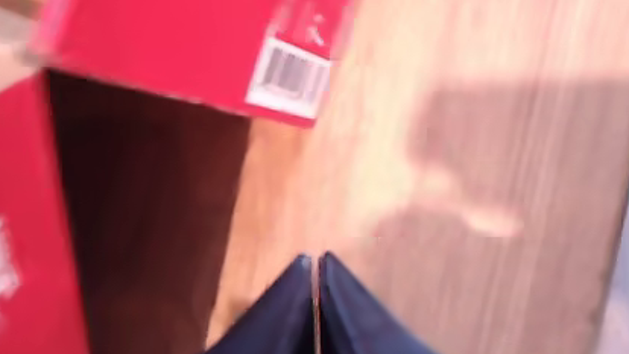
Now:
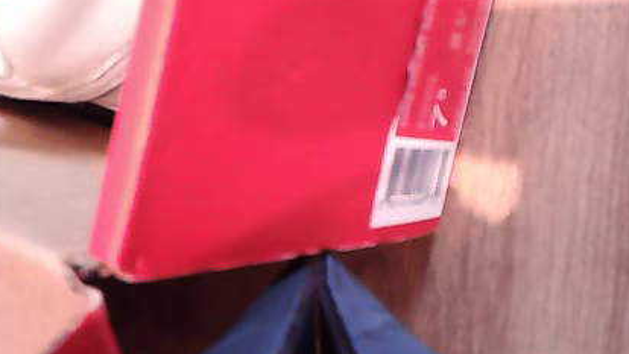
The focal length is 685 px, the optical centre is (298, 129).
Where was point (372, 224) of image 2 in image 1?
[249, 99]
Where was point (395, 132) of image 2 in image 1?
[273, 34]
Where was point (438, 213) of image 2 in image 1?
[311, 115]
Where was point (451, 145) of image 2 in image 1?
[327, 64]
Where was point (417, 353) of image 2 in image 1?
on the gripper
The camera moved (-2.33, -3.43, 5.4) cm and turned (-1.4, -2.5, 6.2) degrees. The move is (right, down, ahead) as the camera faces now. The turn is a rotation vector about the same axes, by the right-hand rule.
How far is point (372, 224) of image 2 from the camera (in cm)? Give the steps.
Same point in image 1: (249, 99)
Lens distortion: small
With the camera's turn undone = (249, 99) rotated by (1.4, 2.5, -6.2) degrees = (275, 86)
Shift in y = 86 - 224 = -138 px
Pixels from centre = 86 - 129 = -43 px
Depth = (focal length × move down - pixels from centre × move ahead) / shift = (685 × (-3.43) - (-43) × 5.4) / (-138) = (-2349.55 - (-232.2)) / (-138) = -2117.35 / (-138) = 15.3 cm
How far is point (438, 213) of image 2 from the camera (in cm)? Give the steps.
Same point in image 1: (311, 115)
Lens distortion: small
With the camera's turn undone = (311, 115) rotated by (1.4, 2.5, -6.2) degrees = (338, 95)
Shift in y = 95 - 213 = -118 px
Pixels from centre = 95 - 129 = -34 px
Depth = (focal length × move down - pixels from centre × move ahead) / shift = (685 × (-3.43) - (-34) × 5.4) / (-118) = (-2349.55 - (-183.6)) / (-118) = -2165.95 / (-118) = 18.4 cm
